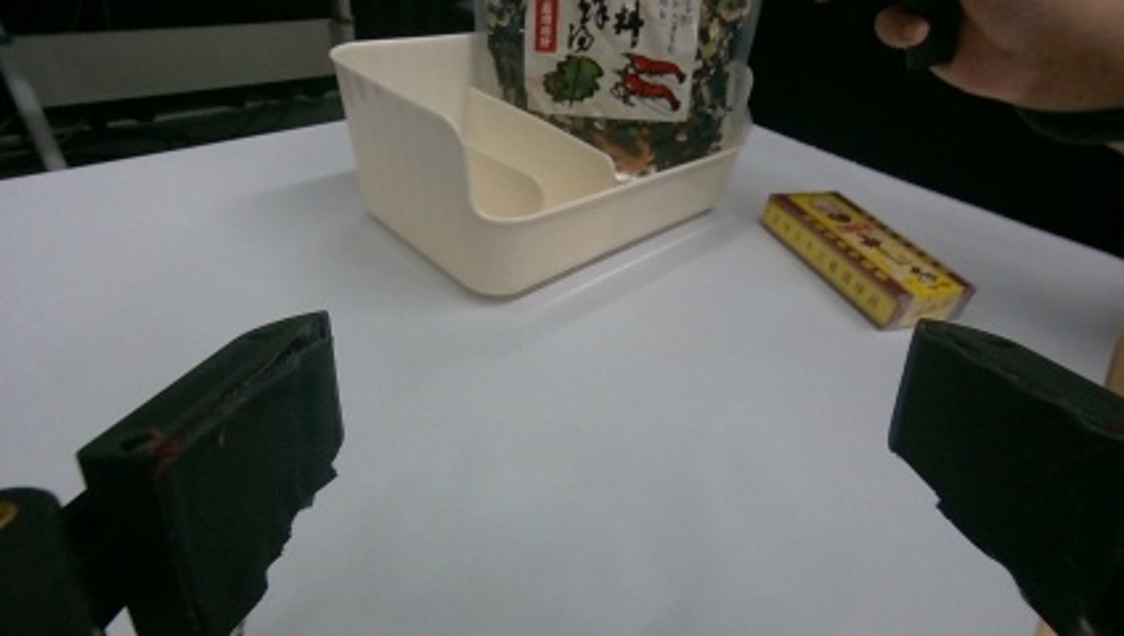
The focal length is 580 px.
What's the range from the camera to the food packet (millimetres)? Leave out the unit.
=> 336
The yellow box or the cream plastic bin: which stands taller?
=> cream plastic bin
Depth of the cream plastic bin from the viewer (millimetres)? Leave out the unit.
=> 287
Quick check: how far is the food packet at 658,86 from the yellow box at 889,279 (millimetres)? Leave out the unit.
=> 169
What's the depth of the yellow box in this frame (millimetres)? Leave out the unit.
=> 314
